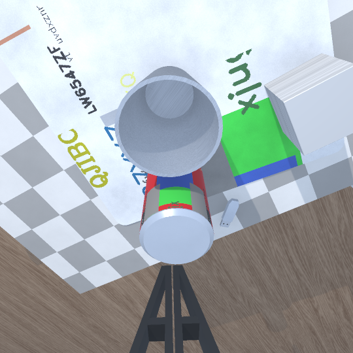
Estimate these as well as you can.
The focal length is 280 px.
* **deeper of the can at (176, 218) and the plug at (229, 212):** plug
* **the cup at (169, 123) camera distance (cm):** 29.7
* **Euclidean distance the plug at (229, 212) to the can at (176, 218) (cm):** 16.3
* **camera depth of pixel (96, 301) (cm):** 149.2
* **less depth (the block at (319, 102) vs pixel (111, 167)):** block at (319, 102)
* **range to pixel (326, 307) (cm):** 155.0
* **pixel (36, 226) distance from viewpoint (cm):** 39.3
* **camera proximity pixel (203, 195) vs pixel (29, 233):** pixel (203, 195)
